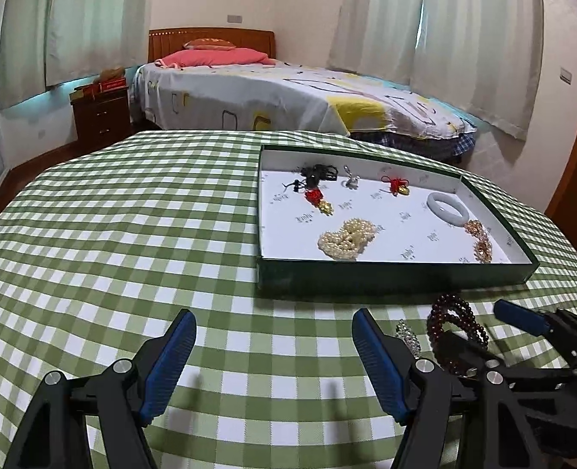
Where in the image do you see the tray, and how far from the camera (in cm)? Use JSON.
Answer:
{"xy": [394, 276], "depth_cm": 18.1}

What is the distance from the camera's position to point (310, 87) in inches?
25.41

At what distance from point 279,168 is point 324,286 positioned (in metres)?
0.202

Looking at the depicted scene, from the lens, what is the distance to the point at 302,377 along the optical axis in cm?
13.9

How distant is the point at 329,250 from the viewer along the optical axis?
0.724 ft

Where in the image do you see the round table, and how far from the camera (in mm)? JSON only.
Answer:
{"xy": [104, 249], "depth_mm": 196}

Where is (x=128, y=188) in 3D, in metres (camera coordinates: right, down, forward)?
(-0.198, -0.060, 0.281)

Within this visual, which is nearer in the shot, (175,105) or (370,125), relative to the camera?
(370,125)

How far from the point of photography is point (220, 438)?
104mm

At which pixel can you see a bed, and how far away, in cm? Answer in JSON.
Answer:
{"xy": [275, 95], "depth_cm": 63.5}

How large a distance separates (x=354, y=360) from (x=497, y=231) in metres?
0.298

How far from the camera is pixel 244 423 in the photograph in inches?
4.44

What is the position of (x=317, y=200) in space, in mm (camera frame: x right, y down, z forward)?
(32, -37, 284)

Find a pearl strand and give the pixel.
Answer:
(345, 240)

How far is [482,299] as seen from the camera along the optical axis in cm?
20.2

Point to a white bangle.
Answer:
(447, 208)

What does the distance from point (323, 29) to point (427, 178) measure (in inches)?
93.02

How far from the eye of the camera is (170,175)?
0.310 metres

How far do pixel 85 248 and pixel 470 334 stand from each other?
1.140 ft

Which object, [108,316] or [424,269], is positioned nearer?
[108,316]

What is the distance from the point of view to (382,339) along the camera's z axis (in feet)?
0.286

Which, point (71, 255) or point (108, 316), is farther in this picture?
point (71, 255)

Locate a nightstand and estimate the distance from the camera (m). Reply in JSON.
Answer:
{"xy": [102, 110], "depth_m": 1.419}
